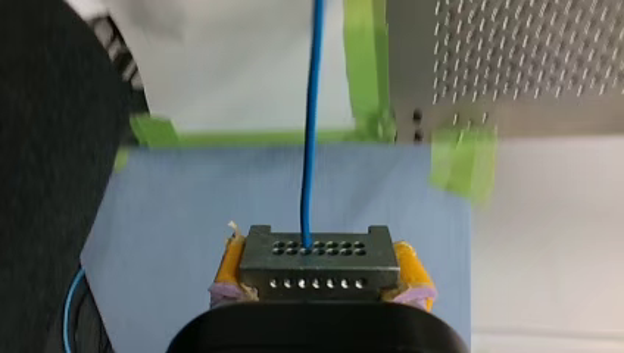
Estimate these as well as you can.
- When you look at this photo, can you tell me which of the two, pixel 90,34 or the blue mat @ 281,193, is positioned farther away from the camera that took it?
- the blue mat @ 281,193
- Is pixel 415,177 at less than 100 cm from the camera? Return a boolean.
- true
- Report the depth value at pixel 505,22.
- 40.5 cm
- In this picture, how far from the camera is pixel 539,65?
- 43.2 cm
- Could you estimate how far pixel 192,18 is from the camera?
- 46.3 cm
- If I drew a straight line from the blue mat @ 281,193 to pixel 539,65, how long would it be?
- 40.1 cm
